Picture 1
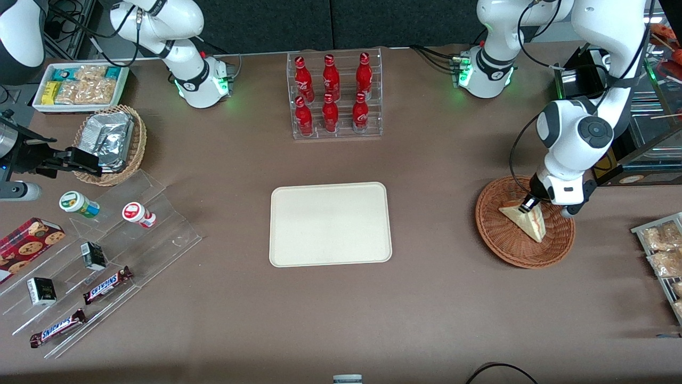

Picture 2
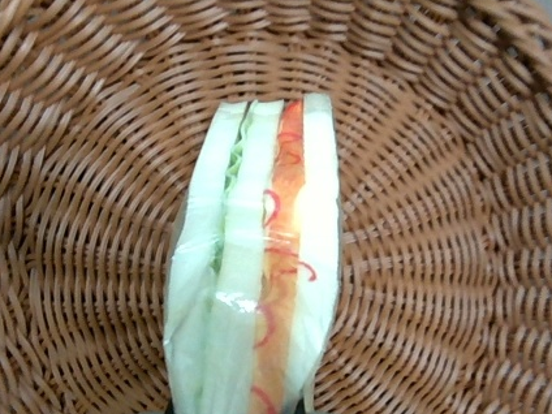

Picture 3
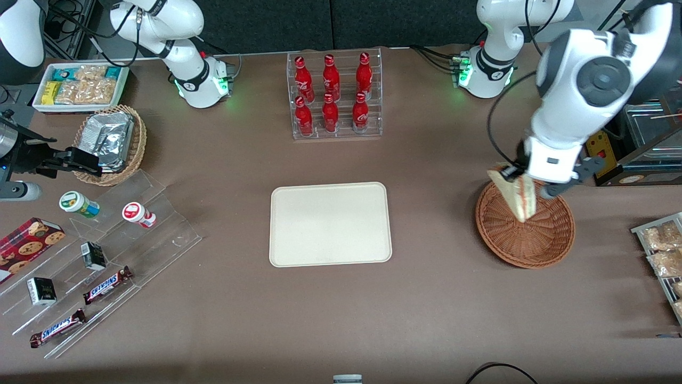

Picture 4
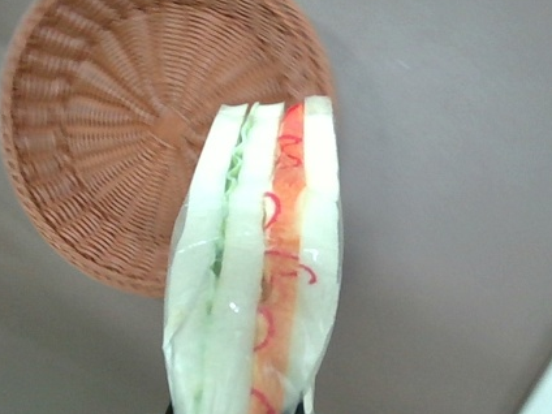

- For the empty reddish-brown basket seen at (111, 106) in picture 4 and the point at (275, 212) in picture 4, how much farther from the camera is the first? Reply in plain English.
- Compared with the point at (275, 212) in picture 4, the empty reddish-brown basket seen at (111, 106) in picture 4 is farther from the lens by 30.9 centimetres.
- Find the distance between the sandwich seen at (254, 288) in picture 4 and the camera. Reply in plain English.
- The sandwich seen at (254, 288) in picture 4 has a depth from the camera of 14.6 centimetres.
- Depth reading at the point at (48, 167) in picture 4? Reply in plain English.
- From the lens, the point at (48, 167) in picture 4 is about 47.0 centimetres away.
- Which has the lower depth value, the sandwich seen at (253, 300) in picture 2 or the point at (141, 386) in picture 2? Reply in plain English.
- Of the sandwich seen at (253, 300) in picture 2 and the point at (141, 386) in picture 2, nearest the camera position is the sandwich seen at (253, 300) in picture 2.
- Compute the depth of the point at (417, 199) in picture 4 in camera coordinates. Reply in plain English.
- The point at (417, 199) in picture 4 is at a depth of 45.9 centimetres.
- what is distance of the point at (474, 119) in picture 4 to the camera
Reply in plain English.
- Relative to the camera, the point at (474, 119) in picture 4 sits at a depth of 44.5 centimetres.
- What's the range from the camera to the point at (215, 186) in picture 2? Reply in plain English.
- The point at (215, 186) in picture 2 is at a depth of 17.4 centimetres.
